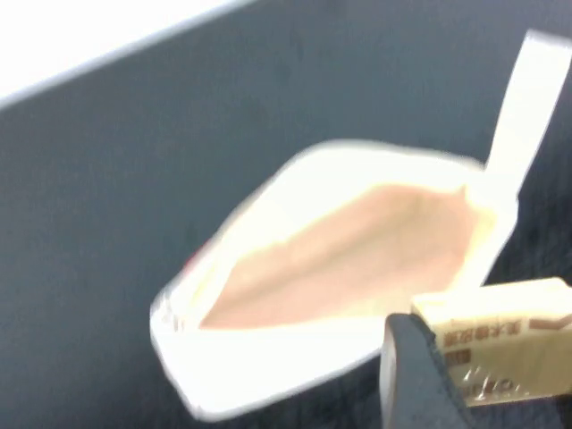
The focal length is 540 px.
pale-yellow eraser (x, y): column 514, row 326
